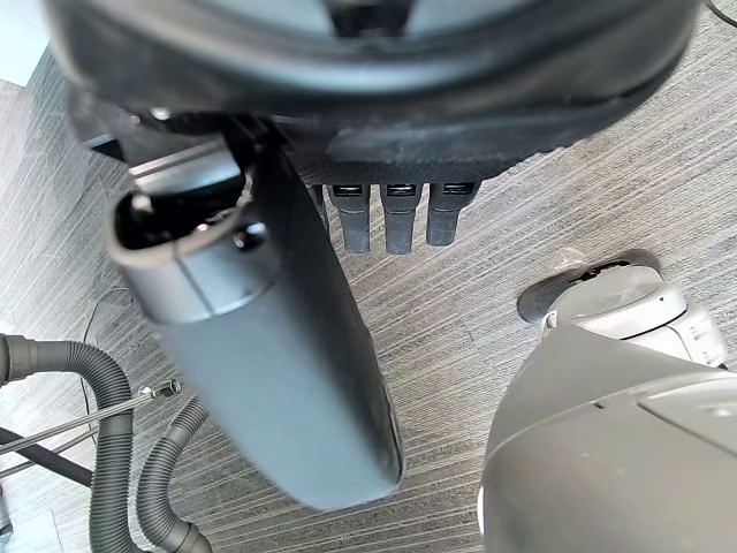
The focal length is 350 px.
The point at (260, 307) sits 0.055 meters from the camera.
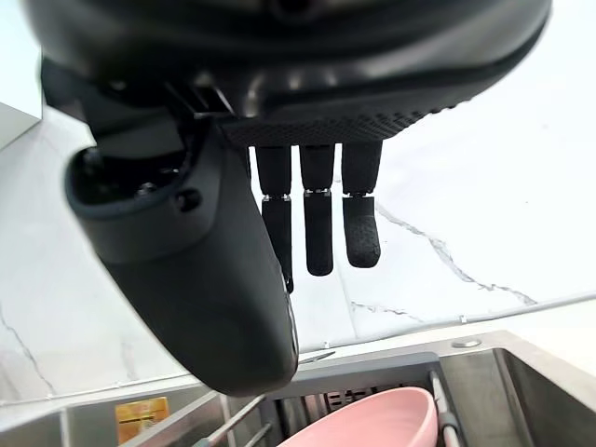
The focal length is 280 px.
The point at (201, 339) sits 0.065 meters from the camera.
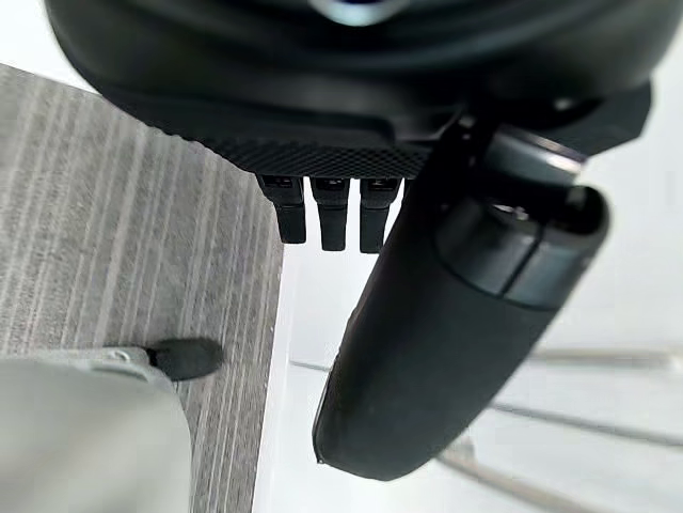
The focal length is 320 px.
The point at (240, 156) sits 0.075 meters from the camera.
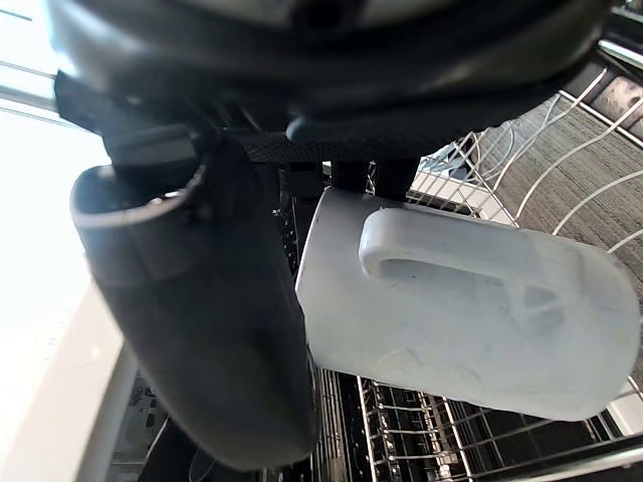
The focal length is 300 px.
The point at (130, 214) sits 0.044 meters from the camera.
